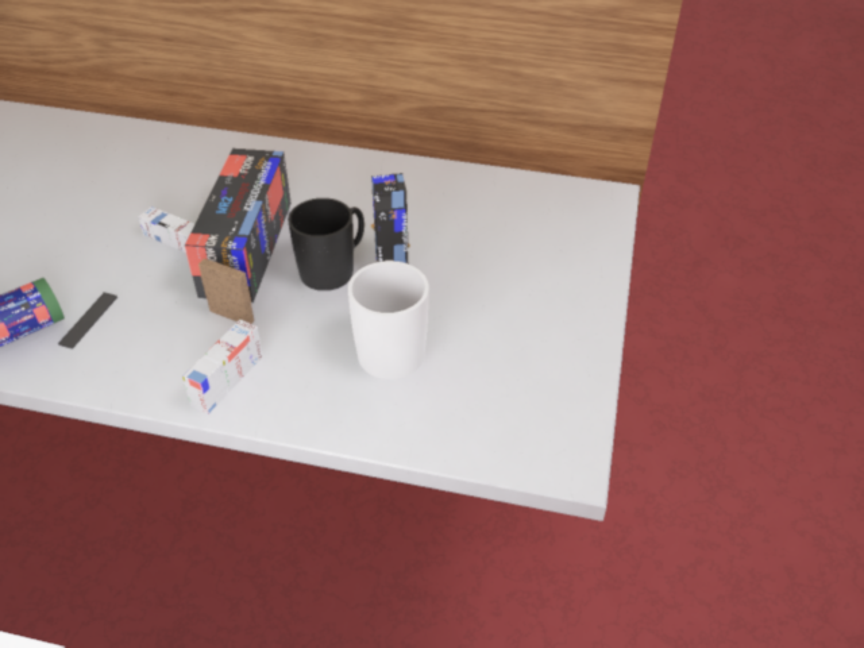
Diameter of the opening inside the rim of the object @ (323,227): 7.7 cm
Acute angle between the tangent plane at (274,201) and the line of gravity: 0 degrees
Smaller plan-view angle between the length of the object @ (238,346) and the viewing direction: 29 degrees
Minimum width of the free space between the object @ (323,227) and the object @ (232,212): 4.2 cm
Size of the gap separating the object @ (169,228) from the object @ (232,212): 2.0 cm
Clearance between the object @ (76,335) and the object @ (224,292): 13.2 cm
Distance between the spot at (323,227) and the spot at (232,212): 12.4 cm
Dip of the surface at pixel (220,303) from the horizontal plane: 90 degrees
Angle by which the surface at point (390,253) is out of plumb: 0 degrees
